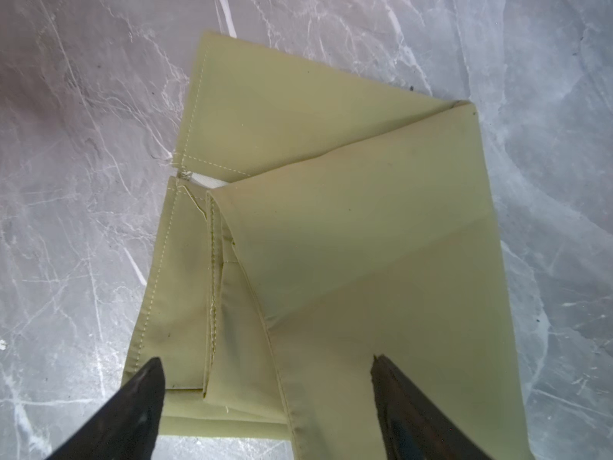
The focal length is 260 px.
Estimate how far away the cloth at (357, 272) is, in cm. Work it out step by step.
Actual size ≈ 23.6 cm
Opposite edges: (159, 226), (509, 307)
Size in pixels = sqrt((509 - 159)^2 + (307 - 226)^2) = 359 px
Depth = focal length * actual size / size in pixels = 260 * 23.6 / 359 = 17.1 cm
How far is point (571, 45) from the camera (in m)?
0.22
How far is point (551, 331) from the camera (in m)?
0.19
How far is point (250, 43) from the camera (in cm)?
19.5
